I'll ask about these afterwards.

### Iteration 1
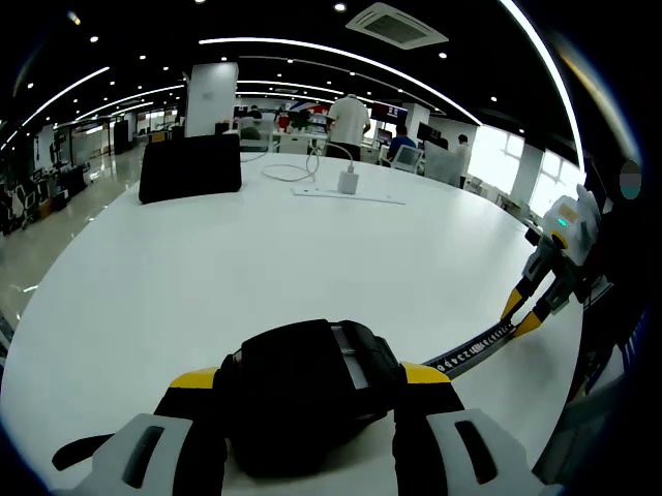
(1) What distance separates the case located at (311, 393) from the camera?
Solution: Approx. 0.06 meters.
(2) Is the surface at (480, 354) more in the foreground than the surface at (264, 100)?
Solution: Yes.
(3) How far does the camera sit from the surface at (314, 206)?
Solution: Approx. 0.41 meters.
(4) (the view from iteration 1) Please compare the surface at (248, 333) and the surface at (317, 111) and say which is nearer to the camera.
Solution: The surface at (248, 333).

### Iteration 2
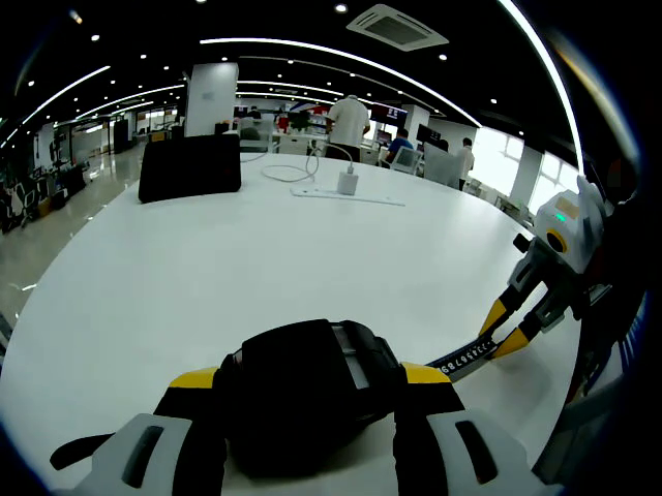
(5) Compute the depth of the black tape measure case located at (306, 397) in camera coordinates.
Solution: Approx. 0.06 meters.
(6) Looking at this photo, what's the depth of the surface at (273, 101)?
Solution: Approx. 5.09 meters.
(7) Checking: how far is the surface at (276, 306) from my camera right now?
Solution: Approx. 0.20 meters.

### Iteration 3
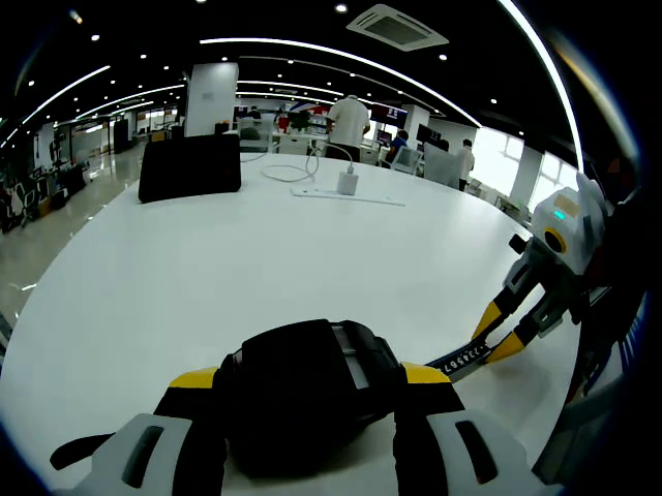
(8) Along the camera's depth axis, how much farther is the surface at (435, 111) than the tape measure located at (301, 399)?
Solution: Approx. 4.60 meters.
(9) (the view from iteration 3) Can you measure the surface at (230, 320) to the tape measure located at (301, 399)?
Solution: Approx. 0.14 meters.
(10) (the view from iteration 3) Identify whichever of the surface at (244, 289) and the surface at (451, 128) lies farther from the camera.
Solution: The surface at (451, 128).
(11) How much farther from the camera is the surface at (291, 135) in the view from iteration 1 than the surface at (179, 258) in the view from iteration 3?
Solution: 2.53 meters.
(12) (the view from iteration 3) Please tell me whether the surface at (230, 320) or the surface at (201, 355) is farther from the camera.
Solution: The surface at (230, 320).
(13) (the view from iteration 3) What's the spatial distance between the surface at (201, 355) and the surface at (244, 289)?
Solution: Approx. 0.08 meters.
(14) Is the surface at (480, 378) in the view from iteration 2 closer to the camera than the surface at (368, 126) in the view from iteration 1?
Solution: Yes.
